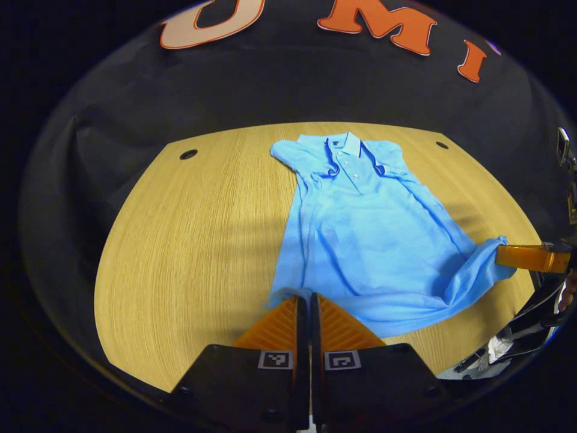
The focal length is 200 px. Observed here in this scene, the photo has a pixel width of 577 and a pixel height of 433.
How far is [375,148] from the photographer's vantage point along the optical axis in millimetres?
438

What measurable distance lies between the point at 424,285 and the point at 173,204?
472 mm

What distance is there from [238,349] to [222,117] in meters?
0.630

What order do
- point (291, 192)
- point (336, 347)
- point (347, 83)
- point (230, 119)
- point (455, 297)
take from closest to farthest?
1. point (336, 347)
2. point (455, 297)
3. point (291, 192)
4. point (347, 83)
5. point (230, 119)

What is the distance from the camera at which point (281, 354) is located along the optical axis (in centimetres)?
6.4

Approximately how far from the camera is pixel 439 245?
9.32 inches

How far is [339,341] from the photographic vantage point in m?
0.079

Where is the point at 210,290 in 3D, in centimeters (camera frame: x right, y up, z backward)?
(-10.9, -11.3, -22.9)

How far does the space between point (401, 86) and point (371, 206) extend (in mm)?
506

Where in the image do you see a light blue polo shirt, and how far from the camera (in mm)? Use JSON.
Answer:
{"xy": [365, 228], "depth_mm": 275}

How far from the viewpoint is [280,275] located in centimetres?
23.9

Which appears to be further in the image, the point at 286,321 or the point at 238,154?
the point at 238,154

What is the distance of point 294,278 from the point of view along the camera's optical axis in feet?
0.763

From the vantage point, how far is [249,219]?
311 mm

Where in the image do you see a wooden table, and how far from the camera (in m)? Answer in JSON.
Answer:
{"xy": [188, 240], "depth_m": 0.289}

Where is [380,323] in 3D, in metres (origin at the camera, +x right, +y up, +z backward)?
(0.102, -0.139, -0.170)

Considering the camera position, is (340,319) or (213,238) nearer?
(340,319)

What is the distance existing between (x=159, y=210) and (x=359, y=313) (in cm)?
41.0

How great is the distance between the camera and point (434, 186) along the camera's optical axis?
34.8cm
